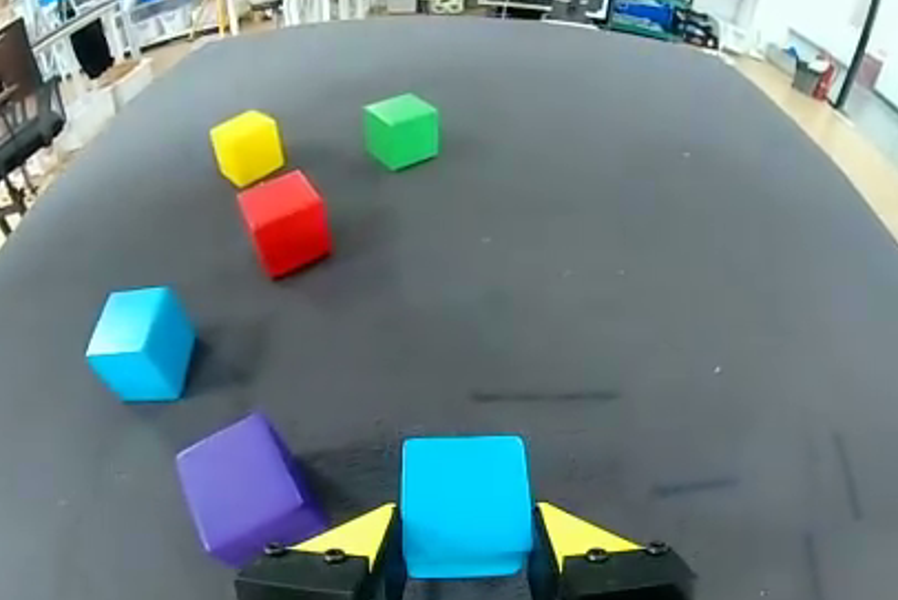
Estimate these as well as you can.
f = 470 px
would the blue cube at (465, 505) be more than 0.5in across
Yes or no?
yes
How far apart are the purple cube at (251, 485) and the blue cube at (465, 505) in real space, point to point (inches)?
2.1in
